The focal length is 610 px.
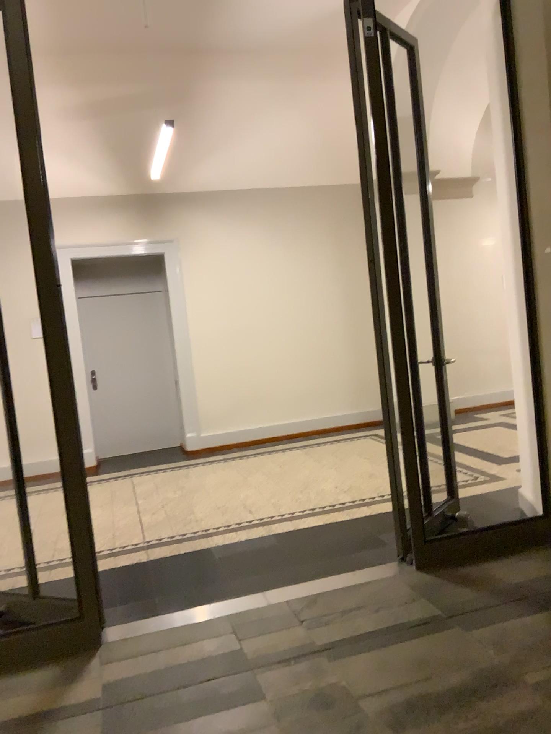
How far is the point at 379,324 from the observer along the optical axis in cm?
334

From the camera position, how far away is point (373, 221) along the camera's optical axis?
10.9ft

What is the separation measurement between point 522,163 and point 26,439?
311 centimetres

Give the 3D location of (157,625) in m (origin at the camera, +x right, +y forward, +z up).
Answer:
(-0.56, 2.96, -1.29)

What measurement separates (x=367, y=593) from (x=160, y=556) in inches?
55.1

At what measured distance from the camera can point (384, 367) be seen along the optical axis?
11.0ft

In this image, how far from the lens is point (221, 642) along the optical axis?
275 centimetres

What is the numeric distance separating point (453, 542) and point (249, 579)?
1.15 meters

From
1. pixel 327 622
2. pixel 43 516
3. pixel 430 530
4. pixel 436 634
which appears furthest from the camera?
pixel 43 516

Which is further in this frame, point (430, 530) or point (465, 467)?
point (465, 467)

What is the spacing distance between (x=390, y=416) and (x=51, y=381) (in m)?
1.77

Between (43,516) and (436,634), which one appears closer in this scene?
(436,634)

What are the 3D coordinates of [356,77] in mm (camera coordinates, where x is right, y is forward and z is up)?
(422, 3160, 1456)

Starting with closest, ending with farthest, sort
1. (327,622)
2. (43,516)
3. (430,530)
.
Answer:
(327,622) < (430,530) < (43,516)

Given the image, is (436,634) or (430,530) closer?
(436,634)

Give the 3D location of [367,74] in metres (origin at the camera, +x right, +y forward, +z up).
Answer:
(0.48, 3.18, 1.48)

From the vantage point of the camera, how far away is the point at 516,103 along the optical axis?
134 inches

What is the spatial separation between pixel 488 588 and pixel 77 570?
78.2 inches

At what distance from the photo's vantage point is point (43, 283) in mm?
2803

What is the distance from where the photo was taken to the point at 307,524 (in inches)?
165

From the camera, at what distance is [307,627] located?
2.80 meters

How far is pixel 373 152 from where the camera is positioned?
3.20 m

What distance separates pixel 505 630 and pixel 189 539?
219cm
